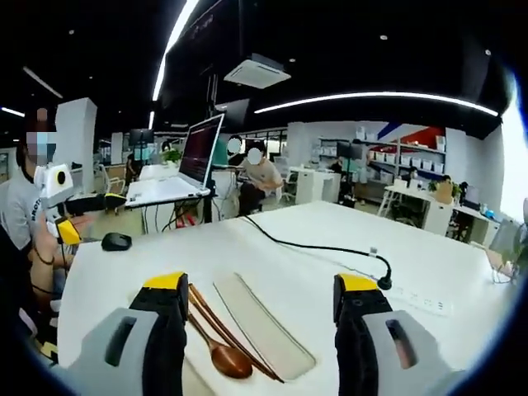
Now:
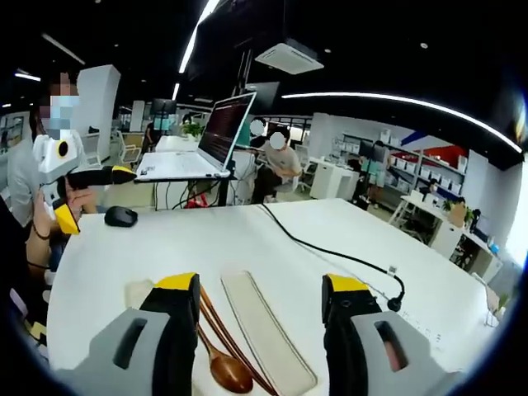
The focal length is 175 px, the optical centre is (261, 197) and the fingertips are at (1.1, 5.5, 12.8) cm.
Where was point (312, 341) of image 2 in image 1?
[306, 326]
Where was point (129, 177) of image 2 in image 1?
[121, 202]
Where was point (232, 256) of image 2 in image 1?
[221, 263]
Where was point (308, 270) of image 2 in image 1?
[293, 265]
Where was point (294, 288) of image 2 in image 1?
[281, 282]
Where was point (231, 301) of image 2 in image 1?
[224, 300]
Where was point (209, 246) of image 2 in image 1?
[200, 257]
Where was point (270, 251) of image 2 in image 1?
[255, 254]
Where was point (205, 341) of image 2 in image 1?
[204, 335]
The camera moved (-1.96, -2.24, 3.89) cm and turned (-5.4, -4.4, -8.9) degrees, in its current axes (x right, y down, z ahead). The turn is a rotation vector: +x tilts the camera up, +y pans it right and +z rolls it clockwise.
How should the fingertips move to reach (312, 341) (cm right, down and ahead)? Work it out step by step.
In image 1: (306, 326)
Lens distortion: too large to triangulate
Depth by eye: about 17.9 cm
Right of the camera: about 7.4 cm
Down from the camera: about 20.8 cm
Offset = (right, down, depth) - fingertips = (7.4, 20.8, 17.9) - (1.1, 5.5, 12.8) = (6.3, 15.3, 5.1) cm
Between the fingers? no
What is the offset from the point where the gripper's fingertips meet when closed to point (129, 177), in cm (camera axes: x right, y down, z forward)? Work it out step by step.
In image 1: (121, 202)
Lens distortion: too large to triangulate
Depth by eye: about 22.4 cm
Right of the camera: about -21.3 cm
Down from the camera: about -3.1 cm
Offset = (right, down, depth) - fingertips = (-21.3, -3.1, 22.4) - (1.1, 5.5, 12.8) = (-22.4, -8.6, 9.6) cm
Between the fingers? no
